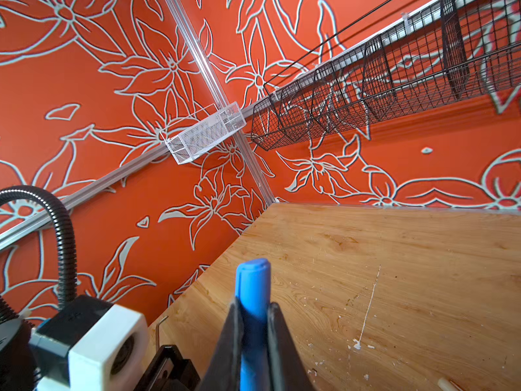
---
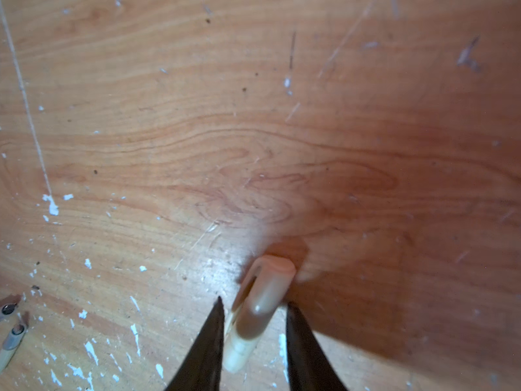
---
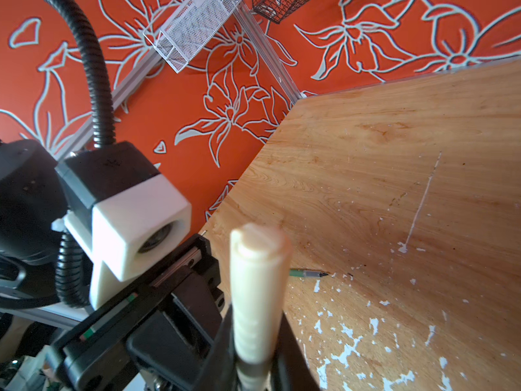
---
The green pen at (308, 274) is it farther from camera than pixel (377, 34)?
no
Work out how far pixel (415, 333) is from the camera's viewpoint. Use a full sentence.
Pixel (415, 333) appears at a camera distance of 26.4 centimetres.
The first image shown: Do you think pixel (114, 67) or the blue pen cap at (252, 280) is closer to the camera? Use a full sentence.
Between pixel (114, 67) and the blue pen cap at (252, 280), the lens is nearest to the blue pen cap at (252, 280).
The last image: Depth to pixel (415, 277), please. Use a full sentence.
Looking through the camera, pixel (415, 277) is about 29.4 centimetres away.
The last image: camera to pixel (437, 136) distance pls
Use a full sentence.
From where the picture was taken, pixel (437, 136) is about 38.5 centimetres away.
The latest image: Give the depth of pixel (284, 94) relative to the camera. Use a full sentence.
The depth of pixel (284, 94) is 86.6 centimetres.
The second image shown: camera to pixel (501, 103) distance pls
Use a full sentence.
The range from the camera to pixel (501, 103) is 6.2 centimetres.
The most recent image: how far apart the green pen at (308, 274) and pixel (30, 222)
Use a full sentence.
The straight-line distance between the green pen at (308, 274) and pixel (30, 222) is 36.0 centimetres.
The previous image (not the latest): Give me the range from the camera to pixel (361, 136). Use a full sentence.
The range from the camera to pixel (361, 136) is 7.5 centimetres.
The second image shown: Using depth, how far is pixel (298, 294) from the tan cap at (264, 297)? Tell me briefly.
Straight-line distance, pixel (298, 294) to the tan cap at (264, 297): 1.7 centimetres.
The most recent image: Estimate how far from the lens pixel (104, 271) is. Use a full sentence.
In camera coordinates, pixel (104, 271) has a depth of 9.9 centimetres.
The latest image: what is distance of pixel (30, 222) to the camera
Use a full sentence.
The camera is separated from pixel (30, 222) by 13.3 centimetres.
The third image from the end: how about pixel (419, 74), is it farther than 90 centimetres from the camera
no
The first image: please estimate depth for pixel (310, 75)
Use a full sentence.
From where the picture was taken, pixel (310, 75) is about 56.5 centimetres away.
